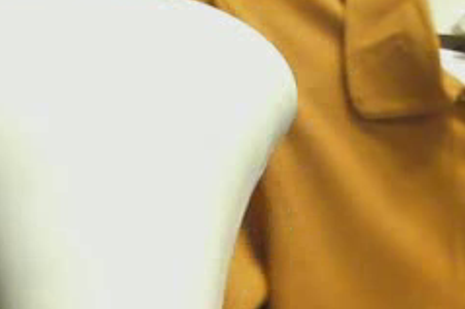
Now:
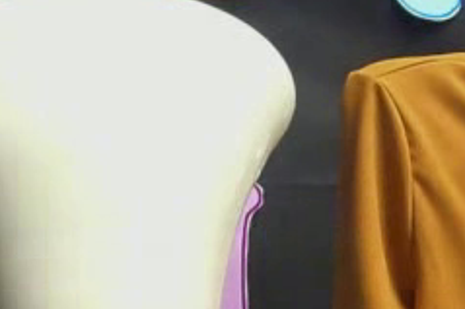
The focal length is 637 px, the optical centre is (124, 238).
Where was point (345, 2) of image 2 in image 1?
out of view
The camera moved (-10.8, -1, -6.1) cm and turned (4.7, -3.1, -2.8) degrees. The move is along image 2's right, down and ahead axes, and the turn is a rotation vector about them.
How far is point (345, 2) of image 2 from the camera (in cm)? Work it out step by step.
In image 1: out of view, so can't triangulate
Estimated depth ≈ 97.0 cm
